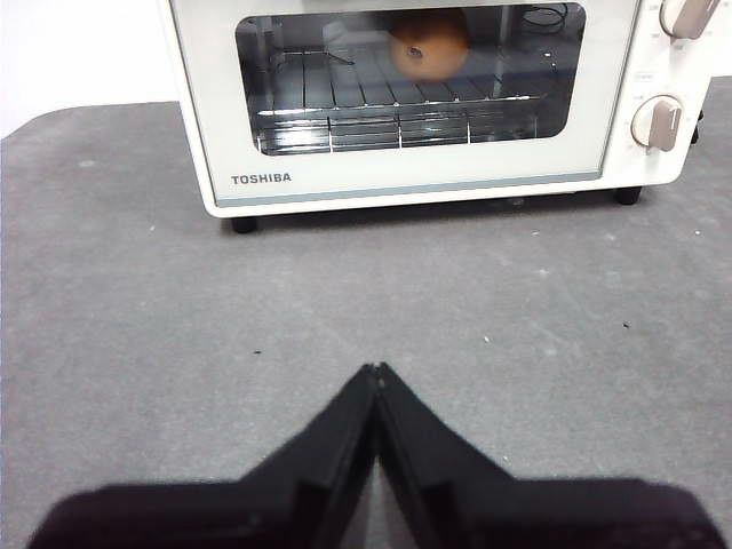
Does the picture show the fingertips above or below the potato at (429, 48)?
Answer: In the picture, the fingertips are below the potato at (429, 48).
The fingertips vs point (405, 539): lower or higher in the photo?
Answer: In the photo, the fingertips appear higher than point (405, 539).
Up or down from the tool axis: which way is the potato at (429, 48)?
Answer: It's up.
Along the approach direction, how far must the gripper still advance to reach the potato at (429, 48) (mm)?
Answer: Around 268 mm forward.
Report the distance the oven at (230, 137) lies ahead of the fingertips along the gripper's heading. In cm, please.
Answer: Close to 25.5 cm.
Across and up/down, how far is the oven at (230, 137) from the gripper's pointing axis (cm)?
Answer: Shift 9.8 cm to the left and 3.5 cm up.
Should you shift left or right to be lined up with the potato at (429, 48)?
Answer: That's right.
